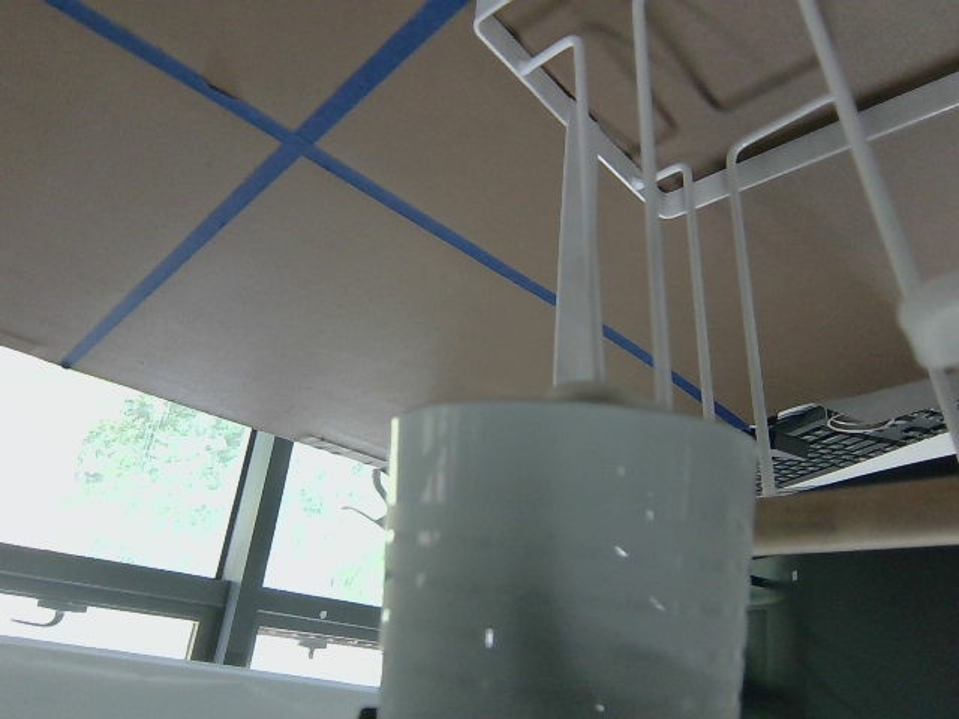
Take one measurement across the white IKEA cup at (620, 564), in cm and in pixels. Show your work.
Physical size ≈ 5.6 cm
Opposite edges: (387, 557), (747, 568)
Apparent size = √((747 - 387)² + (568 - 557)²) = 360 px
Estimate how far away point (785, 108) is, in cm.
26.5
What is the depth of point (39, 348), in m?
0.55
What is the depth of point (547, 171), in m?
0.31
